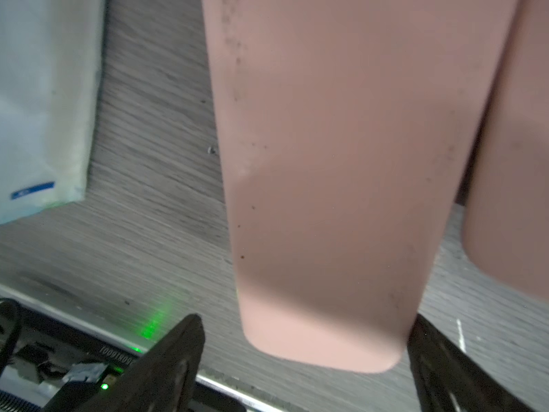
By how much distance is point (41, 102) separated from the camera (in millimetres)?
84

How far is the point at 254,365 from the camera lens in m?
0.159

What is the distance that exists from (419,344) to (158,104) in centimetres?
13.1

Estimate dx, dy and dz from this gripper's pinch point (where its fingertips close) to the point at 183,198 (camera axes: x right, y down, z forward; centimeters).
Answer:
(-5.2, -5.1, 1.7)

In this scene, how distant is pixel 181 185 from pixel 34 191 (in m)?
0.054

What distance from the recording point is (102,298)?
0.166 metres

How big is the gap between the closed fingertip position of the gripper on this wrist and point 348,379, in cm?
8.1

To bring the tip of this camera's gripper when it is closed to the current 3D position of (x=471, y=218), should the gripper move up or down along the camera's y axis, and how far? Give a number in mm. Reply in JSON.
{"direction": "up", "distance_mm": 44}

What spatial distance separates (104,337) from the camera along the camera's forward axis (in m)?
0.183

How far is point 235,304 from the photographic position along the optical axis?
0.451ft

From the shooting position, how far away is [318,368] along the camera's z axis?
146 millimetres

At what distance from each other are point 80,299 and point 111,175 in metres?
0.106

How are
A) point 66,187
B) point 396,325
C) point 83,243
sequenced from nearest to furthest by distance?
point 396,325 → point 66,187 → point 83,243

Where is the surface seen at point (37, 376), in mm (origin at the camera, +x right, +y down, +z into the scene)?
(-172, 117, 193)

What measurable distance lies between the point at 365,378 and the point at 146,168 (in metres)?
0.165

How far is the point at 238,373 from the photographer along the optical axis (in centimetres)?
16.8

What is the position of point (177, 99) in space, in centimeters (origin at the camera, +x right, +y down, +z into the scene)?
(-3.7, -3.9, 9.3)

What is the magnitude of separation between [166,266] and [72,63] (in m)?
0.094

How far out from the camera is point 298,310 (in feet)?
0.273

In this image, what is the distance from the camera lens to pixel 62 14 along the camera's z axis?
0.076 meters

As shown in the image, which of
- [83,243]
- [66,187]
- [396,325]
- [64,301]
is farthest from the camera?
[64,301]

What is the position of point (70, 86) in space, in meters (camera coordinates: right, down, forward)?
(-0.072, -0.040, 0.089)

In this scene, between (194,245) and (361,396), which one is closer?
(194,245)

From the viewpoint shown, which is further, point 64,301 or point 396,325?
point 64,301

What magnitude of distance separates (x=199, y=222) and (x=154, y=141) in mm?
39

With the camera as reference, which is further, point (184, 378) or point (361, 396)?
point (361, 396)

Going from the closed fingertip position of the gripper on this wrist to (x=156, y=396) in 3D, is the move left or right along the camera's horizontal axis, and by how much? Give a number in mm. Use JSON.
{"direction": "left", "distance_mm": 47}
